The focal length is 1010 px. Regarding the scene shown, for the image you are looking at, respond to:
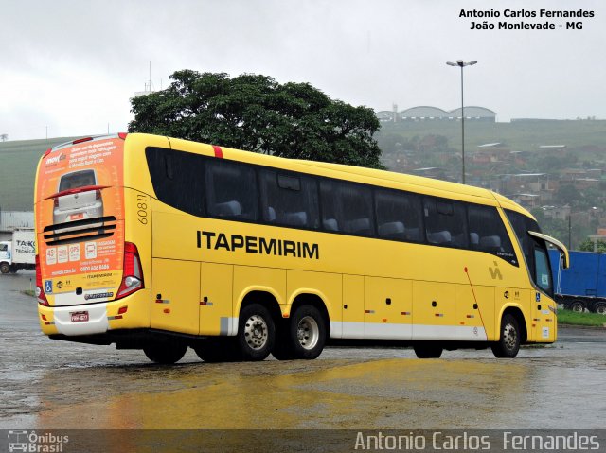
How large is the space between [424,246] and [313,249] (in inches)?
137

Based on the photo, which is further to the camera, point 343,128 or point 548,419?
point 343,128

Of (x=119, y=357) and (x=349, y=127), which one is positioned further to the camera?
(x=349, y=127)

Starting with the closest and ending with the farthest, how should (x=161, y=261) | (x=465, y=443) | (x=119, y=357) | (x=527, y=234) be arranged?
(x=465, y=443) → (x=161, y=261) → (x=119, y=357) → (x=527, y=234)

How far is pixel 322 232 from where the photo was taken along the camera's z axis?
1802cm

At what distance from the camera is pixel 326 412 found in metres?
9.84

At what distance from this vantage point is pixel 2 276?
70688 mm

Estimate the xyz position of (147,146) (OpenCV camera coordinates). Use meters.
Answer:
(-2.34, -1.21, 15.27)

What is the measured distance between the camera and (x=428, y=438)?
846 centimetres

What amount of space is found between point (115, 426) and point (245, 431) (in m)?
1.18

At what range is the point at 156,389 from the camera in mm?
12148

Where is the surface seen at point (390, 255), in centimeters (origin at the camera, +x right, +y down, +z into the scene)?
(168, 56, 1947)

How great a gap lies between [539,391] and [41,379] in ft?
21.3

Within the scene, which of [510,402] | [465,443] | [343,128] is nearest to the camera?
[465,443]

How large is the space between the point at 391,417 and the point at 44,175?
29.0 feet

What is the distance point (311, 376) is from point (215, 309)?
10.4 feet

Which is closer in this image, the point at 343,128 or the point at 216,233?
the point at 216,233

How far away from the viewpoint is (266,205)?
17.0 metres

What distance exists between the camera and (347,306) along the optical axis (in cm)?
1841

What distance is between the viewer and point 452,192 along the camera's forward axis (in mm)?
21656

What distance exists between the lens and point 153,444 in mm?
8203

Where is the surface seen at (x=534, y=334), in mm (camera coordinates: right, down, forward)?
(5374, 2506, 23547)

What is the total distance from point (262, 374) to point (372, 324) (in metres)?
5.47
